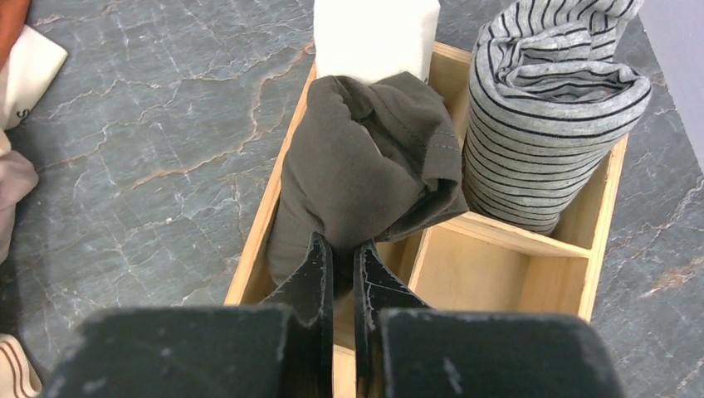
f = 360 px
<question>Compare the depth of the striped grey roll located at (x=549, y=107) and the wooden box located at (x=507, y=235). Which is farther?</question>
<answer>The wooden box is farther.</answer>
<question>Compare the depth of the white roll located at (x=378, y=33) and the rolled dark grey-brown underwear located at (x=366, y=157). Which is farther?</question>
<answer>The white roll is farther.</answer>
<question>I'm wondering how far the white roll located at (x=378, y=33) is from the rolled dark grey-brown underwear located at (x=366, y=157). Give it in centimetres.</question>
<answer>It's about 6.5 cm.</answer>
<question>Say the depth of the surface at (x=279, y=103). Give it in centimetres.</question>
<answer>The camera is 22.5 cm from the surface at (x=279, y=103).</answer>
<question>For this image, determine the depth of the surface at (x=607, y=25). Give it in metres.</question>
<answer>Looks like 0.164 m.</answer>
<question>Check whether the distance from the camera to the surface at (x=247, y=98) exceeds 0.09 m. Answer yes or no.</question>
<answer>Yes</answer>
